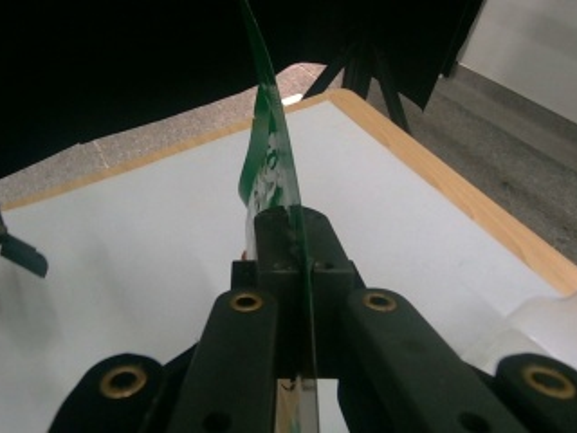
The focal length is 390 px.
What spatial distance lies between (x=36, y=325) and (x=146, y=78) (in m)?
0.773

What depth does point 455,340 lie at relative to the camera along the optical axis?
34.7 centimetres

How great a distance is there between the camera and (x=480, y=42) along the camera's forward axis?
64.83 inches

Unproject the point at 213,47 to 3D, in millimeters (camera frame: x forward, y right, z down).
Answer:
(998, -195, -437)

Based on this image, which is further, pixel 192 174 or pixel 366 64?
pixel 366 64

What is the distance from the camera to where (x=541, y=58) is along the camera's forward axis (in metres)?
1.493

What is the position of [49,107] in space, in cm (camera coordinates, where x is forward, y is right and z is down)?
(86.1, -55.6, -25.4)

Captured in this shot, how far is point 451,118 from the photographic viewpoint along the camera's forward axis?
1.623 metres

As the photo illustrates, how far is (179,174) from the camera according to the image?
1.489 feet

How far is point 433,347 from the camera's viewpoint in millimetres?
61

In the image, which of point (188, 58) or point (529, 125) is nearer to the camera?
point (188, 58)

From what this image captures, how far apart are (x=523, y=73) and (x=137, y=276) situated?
1.694 metres

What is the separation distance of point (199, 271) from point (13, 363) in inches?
6.80

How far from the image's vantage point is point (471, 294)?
1.235ft

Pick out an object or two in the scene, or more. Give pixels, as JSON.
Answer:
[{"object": "packet", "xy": [269, 154]}]

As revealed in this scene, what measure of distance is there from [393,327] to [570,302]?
30.6 cm

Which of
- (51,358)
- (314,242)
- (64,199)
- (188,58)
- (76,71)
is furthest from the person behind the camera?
(188,58)

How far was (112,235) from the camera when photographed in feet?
1.288
